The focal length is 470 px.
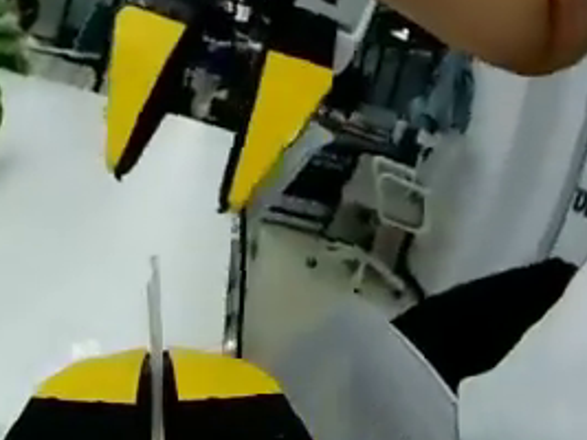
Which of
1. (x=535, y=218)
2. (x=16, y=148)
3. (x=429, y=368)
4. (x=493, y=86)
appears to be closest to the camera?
(x=429, y=368)

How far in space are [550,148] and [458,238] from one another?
0.78 meters

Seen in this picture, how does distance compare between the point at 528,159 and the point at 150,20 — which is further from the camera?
the point at 528,159

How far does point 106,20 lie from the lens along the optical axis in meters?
1.83

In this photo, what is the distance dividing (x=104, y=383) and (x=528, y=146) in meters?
2.41

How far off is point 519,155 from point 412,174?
705 mm

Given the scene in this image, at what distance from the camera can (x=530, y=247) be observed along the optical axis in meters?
2.01

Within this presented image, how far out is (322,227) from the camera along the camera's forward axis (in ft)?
10.54

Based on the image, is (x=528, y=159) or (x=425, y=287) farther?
(x=425, y=287)

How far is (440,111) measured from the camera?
103.72 inches

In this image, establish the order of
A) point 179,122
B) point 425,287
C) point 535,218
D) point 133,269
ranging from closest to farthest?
1. point 133,269
2. point 179,122
3. point 535,218
4. point 425,287

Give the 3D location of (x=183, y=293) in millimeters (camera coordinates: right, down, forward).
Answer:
(-133, 93, 561)

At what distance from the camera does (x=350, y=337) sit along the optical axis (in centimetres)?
35.3

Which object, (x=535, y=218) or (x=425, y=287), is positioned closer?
(x=535, y=218)

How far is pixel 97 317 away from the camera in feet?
1.47

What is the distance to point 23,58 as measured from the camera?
1.840 feet

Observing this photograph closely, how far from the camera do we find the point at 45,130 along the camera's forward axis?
3.197 ft

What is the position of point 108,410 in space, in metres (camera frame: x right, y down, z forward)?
(-0.033, 0.038, 0.080)

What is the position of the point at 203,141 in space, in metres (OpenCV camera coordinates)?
(-0.283, -0.246, 1.426)

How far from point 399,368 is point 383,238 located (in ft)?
9.22

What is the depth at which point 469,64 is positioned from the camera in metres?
2.64

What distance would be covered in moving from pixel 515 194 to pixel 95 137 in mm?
1973

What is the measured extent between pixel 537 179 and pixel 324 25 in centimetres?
224.4
